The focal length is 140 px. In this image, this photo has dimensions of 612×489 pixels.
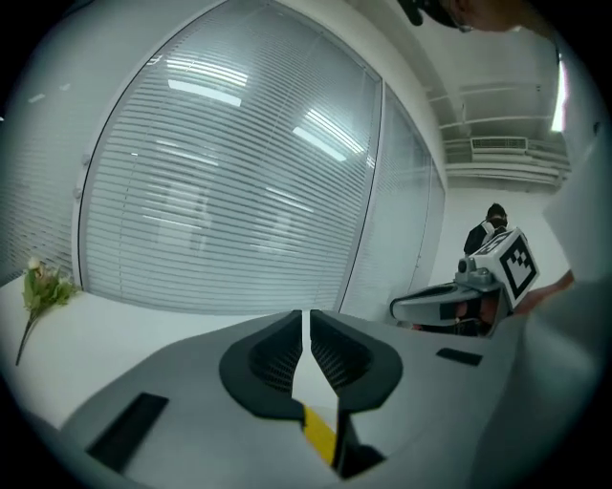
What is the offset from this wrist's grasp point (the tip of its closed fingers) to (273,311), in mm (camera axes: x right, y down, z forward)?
(-145, 227, 435)

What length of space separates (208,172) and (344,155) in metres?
0.556

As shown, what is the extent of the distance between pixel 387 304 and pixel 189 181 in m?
1.425

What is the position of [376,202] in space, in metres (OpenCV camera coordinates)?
(0.386, -0.224, 0.741)

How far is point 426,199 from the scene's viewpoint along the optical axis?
49.34 inches

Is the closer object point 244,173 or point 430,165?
point 244,173

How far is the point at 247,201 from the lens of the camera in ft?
1.405

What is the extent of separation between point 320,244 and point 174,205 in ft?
1.766

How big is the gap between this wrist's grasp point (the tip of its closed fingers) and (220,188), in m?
0.435

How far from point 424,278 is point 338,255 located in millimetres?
1599

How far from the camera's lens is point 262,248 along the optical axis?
0.486 m

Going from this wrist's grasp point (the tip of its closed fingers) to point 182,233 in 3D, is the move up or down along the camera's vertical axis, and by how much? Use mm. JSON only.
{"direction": "up", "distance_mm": 81}

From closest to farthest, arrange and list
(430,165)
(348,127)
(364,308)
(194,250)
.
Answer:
1. (194,250)
2. (348,127)
3. (364,308)
4. (430,165)

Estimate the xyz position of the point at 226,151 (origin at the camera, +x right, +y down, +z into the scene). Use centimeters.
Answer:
(-24.4, -27.9, 36.1)

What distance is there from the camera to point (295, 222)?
0.532 m

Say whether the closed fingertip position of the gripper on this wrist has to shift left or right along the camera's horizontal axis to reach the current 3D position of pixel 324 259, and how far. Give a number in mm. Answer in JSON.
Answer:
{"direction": "right", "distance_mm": 73}

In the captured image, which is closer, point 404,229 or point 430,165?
point 404,229

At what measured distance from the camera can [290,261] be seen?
1.814 ft

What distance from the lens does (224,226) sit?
1.336ft

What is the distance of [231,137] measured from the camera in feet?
1.173

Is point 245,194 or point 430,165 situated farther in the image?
point 430,165

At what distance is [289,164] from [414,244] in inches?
51.37

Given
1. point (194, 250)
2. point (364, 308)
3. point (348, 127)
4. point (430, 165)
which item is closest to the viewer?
point (194, 250)

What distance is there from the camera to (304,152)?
1.613ft

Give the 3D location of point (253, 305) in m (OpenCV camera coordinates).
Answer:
(-0.199, 0.235, 0.501)

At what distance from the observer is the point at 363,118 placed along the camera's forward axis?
617mm

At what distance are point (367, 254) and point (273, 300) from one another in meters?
0.553
